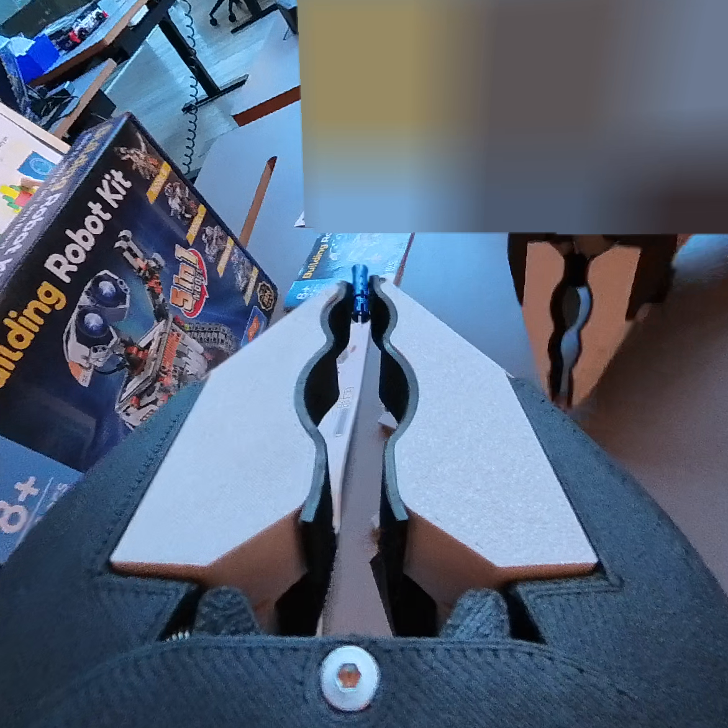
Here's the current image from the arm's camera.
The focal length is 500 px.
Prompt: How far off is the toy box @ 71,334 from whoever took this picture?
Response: 32.3 cm.

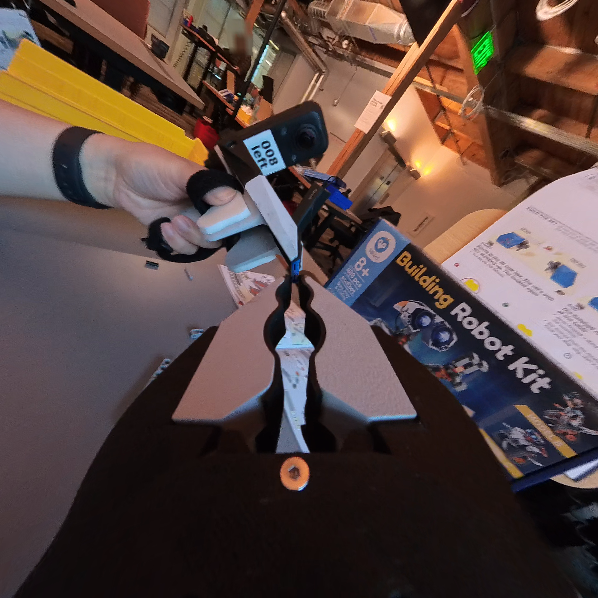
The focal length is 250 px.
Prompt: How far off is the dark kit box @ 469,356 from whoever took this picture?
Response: 27.2 cm.

